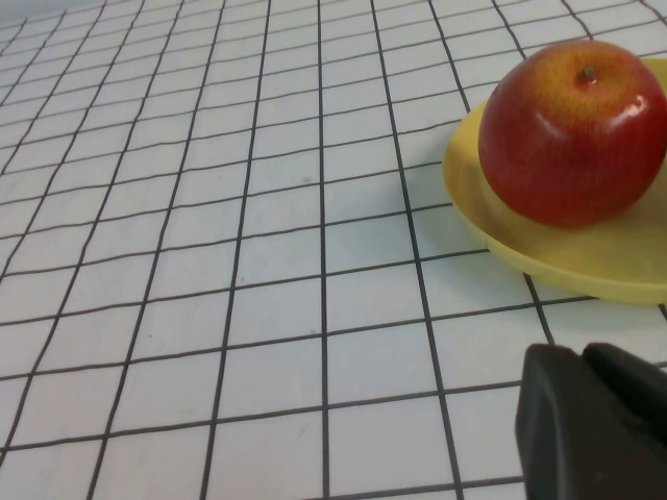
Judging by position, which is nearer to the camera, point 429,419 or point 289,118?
point 429,419

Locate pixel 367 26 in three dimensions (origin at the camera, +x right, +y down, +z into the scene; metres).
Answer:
(0.031, -0.198, 0.529)

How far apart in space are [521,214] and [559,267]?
3.0 cm

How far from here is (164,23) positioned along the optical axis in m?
0.614

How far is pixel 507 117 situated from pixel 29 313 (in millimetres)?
266

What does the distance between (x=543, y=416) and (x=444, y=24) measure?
463 mm

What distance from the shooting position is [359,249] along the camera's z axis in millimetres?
333

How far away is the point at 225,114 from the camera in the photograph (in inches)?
18.41

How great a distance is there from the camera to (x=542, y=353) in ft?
0.351

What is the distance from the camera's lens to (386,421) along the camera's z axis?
25.4cm

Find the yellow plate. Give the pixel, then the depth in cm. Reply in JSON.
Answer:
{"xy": [563, 271], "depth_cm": 26.5}

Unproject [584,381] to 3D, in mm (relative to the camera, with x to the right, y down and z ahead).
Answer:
(37, 17, 93)

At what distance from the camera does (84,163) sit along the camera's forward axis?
17.81 inches

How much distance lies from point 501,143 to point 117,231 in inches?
9.17

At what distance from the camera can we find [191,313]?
0.322m

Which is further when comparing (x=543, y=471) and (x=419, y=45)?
(x=419, y=45)

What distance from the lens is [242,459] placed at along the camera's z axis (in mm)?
255

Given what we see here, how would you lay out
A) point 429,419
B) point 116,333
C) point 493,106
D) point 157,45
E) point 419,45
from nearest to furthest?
point 429,419 → point 493,106 → point 116,333 → point 419,45 → point 157,45
